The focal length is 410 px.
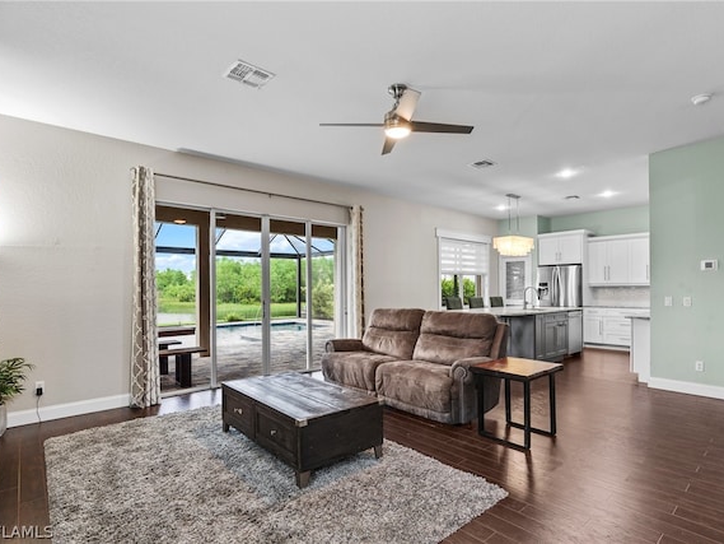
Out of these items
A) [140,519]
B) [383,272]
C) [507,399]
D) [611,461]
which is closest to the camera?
[140,519]

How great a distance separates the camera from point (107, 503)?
2417mm

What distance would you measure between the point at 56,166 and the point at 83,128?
461mm

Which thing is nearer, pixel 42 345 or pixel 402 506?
pixel 402 506

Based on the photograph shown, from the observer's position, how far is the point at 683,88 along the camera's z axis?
10.7 feet

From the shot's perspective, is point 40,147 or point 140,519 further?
point 40,147

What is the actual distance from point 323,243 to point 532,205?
4412mm

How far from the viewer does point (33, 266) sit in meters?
3.97

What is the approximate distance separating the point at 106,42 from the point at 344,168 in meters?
3.24

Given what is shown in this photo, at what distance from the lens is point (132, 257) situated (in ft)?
14.8

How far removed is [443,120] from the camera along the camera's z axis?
3941 mm

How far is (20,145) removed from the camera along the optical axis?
3.92 metres

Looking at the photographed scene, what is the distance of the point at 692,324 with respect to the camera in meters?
4.64

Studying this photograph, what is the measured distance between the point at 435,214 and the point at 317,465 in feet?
20.8

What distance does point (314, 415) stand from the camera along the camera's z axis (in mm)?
2613

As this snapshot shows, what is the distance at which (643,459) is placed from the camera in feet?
9.61

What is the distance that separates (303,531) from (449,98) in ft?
10.9

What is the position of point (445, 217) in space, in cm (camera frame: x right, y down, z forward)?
(175, -114, 844)

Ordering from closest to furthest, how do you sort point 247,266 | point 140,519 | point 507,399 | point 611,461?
1. point 140,519
2. point 611,461
3. point 507,399
4. point 247,266

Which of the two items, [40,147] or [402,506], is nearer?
[402,506]

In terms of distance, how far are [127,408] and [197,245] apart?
254 cm

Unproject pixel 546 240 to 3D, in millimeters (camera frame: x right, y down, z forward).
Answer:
(4098, -708, 8947)

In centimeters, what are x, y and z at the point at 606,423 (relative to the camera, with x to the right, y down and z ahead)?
(225, 139, 370)
